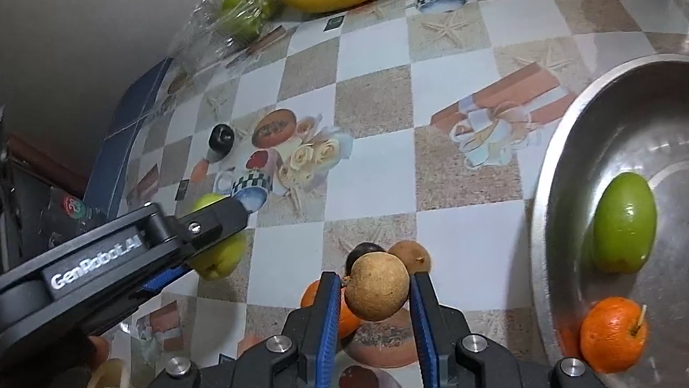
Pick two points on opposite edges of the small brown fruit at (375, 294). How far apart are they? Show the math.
True size ~ 2.7 cm
Opposite edges: (367, 320), (389, 253)
Apparent size = sqrt((389 - 367)**2 + (320 - 253)**2) = 71 px
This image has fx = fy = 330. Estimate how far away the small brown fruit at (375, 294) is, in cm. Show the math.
Distance from the camera = focal length * true size / apparent size = 330 * 2.7 / 71 = 12.5 cm
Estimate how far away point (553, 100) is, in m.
0.19
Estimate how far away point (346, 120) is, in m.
0.26
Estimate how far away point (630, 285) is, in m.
0.14
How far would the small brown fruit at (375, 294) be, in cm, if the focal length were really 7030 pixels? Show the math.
Distance from the camera = focal length * true size / apparent size = 7030 * 2.7 / 71 = 267.3 cm
